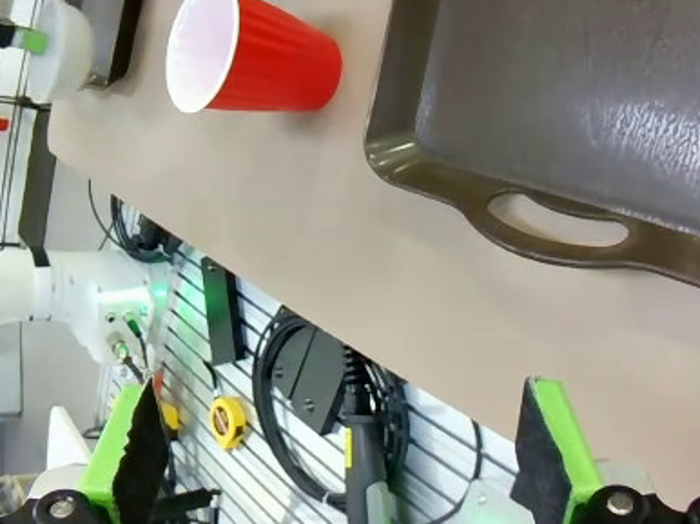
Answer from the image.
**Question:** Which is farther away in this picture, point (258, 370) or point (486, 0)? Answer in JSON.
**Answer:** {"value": "point (258, 370)"}

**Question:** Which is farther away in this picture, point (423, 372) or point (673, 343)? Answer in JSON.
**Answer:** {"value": "point (423, 372)"}

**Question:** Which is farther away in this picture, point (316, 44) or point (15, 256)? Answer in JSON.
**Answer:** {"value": "point (15, 256)"}

